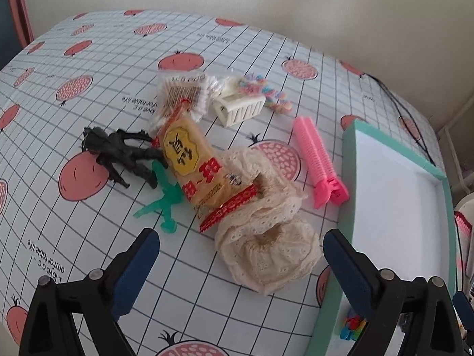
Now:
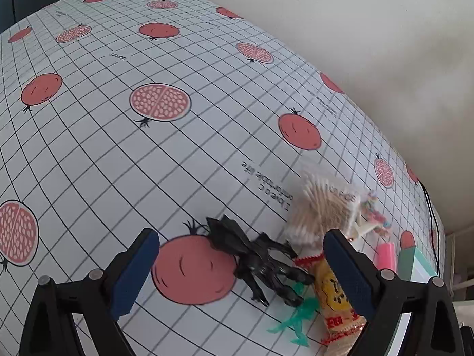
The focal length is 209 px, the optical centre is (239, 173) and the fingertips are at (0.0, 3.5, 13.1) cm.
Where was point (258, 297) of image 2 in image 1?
[116, 179]
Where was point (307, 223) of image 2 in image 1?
[161, 111]
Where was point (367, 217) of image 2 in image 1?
[240, 93]
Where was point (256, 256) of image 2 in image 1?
[109, 143]
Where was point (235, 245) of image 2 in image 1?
[94, 140]
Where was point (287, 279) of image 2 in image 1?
[141, 159]
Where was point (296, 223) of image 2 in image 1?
[153, 116]
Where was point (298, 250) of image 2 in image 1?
[154, 135]
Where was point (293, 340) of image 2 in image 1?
[160, 226]
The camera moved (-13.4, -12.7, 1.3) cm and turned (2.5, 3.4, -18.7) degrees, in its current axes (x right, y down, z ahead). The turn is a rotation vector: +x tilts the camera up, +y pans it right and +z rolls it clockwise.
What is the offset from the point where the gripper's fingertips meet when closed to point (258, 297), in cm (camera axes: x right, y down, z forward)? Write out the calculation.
Same point in image 1: (116, 179)
Lens distortion: too large to triangulate
Depth by eye ~ 14.4 cm
Right of the camera ~ 1.5 cm
Down from the camera ~ 9.8 cm
From the fingertips = (right, down, depth) - fingertips = (1.5, 9.8, 14.4) - (0.0, 3.5, 13.1) = (1.5, 6.3, 1.3) cm
Between the fingers? no
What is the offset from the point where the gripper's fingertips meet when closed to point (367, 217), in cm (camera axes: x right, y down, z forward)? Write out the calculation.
Same point in image 1: (240, 93)
Lens distortion: too large to triangulate
Depth by eye ~ 21.0 cm
Right of the camera ~ 15.1 cm
Down from the camera ~ 5.3 cm
From the fingertips = (right, down, depth) - fingertips = (15.1, 5.3, 21.0) - (0.0, 3.5, 13.1) = (15.1, 1.8, 7.9) cm
Between the fingers? no
